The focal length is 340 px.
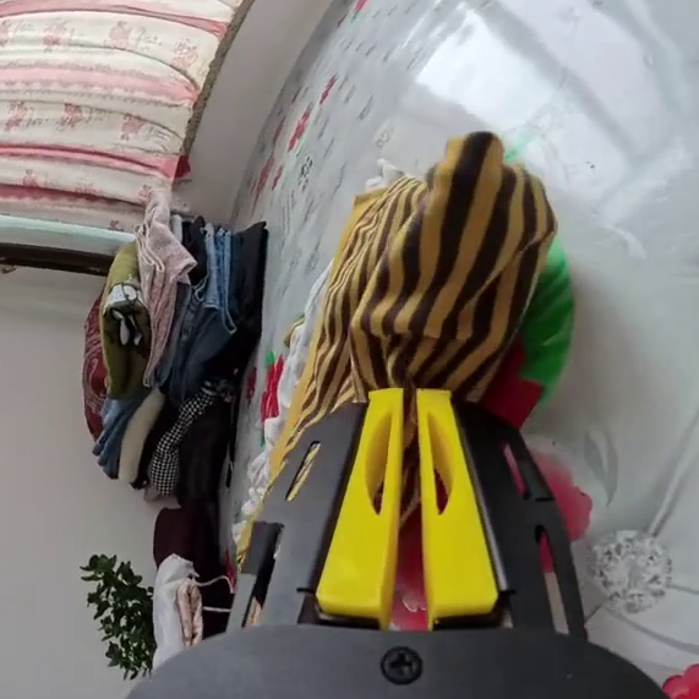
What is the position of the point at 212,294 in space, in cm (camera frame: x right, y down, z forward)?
(-38.1, -15.8, 93.2)

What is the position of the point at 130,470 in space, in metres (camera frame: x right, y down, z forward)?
(-0.831, 0.414, 1.106)

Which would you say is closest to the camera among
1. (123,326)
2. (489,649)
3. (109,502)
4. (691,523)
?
(489,649)

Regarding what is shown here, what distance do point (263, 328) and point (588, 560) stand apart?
0.937 m

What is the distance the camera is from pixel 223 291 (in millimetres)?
982

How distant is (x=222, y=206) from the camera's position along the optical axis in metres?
2.327

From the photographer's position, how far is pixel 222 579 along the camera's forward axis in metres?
0.972

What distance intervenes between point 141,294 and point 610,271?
1019 mm

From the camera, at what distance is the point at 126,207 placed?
1932 millimetres

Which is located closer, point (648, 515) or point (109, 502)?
point (648, 515)

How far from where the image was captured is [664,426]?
0.123 m

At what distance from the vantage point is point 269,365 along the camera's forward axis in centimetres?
85.2

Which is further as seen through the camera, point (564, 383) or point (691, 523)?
point (564, 383)

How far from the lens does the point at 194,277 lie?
2.995 feet

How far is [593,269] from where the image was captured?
180 millimetres

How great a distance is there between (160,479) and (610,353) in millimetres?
1420

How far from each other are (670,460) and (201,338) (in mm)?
1043

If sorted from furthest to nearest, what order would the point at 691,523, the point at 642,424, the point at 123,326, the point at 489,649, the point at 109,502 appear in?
the point at 109,502 → the point at 123,326 → the point at 642,424 → the point at 691,523 → the point at 489,649

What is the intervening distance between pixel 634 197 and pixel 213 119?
2381 millimetres

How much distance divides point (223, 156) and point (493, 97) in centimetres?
225.1

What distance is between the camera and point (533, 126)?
0.249 m

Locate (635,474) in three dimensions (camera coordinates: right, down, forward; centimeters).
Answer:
(14.6, 5.9, 12.9)

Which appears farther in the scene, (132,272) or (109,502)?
(109,502)
